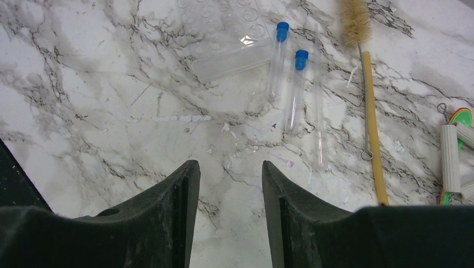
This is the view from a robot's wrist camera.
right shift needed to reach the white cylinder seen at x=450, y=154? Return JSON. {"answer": true}
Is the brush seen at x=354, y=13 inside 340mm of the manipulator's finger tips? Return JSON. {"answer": true}
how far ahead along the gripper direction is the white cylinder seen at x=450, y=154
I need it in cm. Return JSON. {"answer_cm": 3.1}
